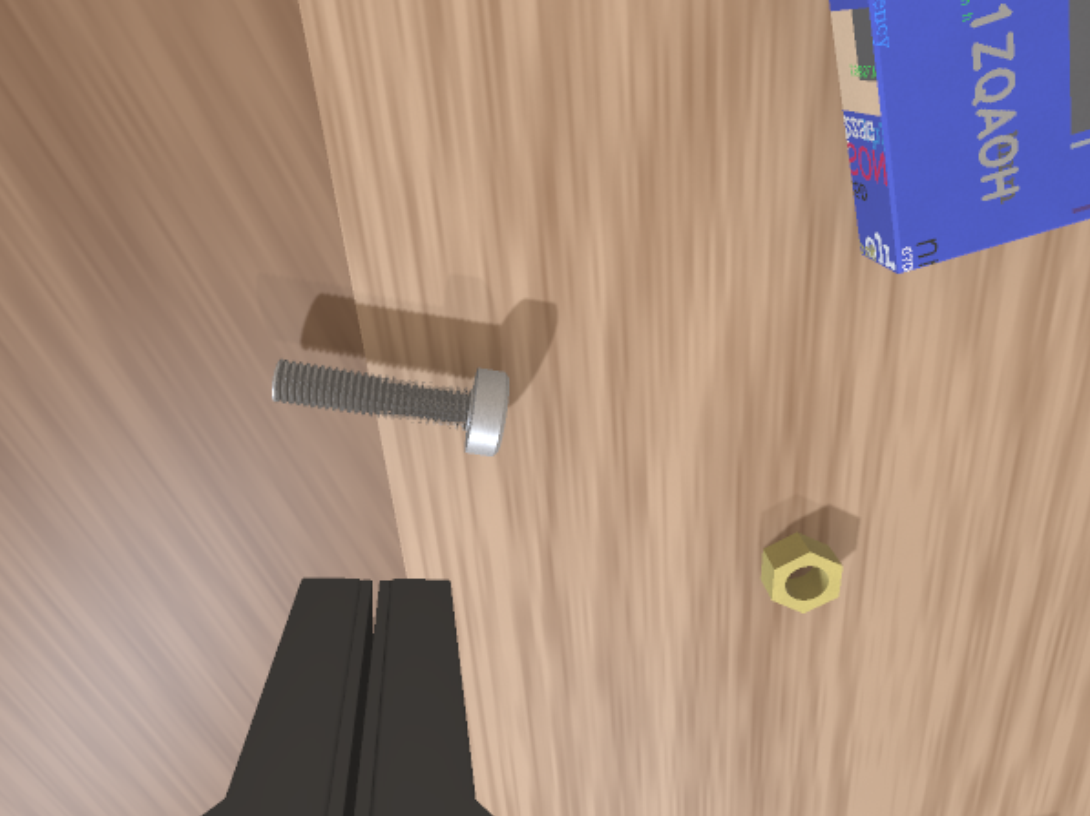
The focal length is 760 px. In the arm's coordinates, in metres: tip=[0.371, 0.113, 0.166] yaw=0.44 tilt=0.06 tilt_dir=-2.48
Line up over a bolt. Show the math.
Bolt: pixel (402, 400)
Spot straight below the gripper: (426, 353)
Gap right in the picture ≈ -0.005 m
Gap up in the picture ≈ -0.006 m
Picture right, in the arm's axes = (cos(yaw), sin(yaw)) = (cos(0.44), sin(0.44)) = (0.905, 0.426)
Picture up, in the arm's axes = (-sin(yaw), cos(yaw)) = (-0.426, 0.905)
Move = gap right × picture right + gap up × picture up = -0.005 × (0.905, 0.426) + (-0.006) × (-0.426, 0.905) = (-0.002, -0.008) m
New position = tip + move = (0.371, 0.113) + (-0.002, -0.008) = (0.369, 0.105) m
Distance to move = √((-0.002)² + (-0.008)²) = 0.008 m
Lined up before moving (within 0.02 m)? 0.008 < 0.02, so yes
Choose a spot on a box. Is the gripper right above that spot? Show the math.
Box: pixel (970, 66)
Spot straight below the gripper: (426, 353)
Gap right in the picture ≈ 0.111 m
Gap up in the picture ≈ 0.077 m
Picture right, in the arm's axes = (cos(yaw), sin(yaw)) = (cos(0.44), sin(0.44)) = (0.905, 0.426)
Picture up, in the arm's axes = (-sin(yaw), cos(yaw)) = (-0.426, 0.905)
Move = gap right × picture right + gap up × picture up = 0.111 × (0.905, 0.426) + 0.077 × (-0.426, 0.905) = (0.068, 0.117) m
New position = tip + move = (0.371, 0.113) + (0.068, 0.117) = (0.439, 0.230) m
Distance to move = √(0.068² + 0.117²) = 0.135 m
Lined up (within 0.02 m)? 0.135 ≥ 0.02, so no
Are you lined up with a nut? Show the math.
Nut: pixel (806, 585)
Spot straight below the gripper: (426, 353)
Gap right in the picture ≈ 0.116 m
Gap up in the picture ≈ -0.068 m
Picture right, in the arm's axes = (cos(yaw), sin(yaw)) = (cos(0.44), sin(0.44)) = (0.905, 0.426)
Picture up, in the arm's axes = (-sin(yaw), cos(yaw)) = (-0.426, 0.905)
Move = gap right × picture right + gap up × picture up = 0.116 × (0.905, 0.426) + (-0.068) × (-0.426, 0.905) = (0.134, -0.012) m
New position = tip + move = (0.371, 0.113) + (0.134, -0.012) = (0.505, 0.101) m
Distance to move = √(0.134² + (-0.012)²) = 0.135 m
Lined up (within 0.02 m)? 0.135 ≥ 0.02, so no
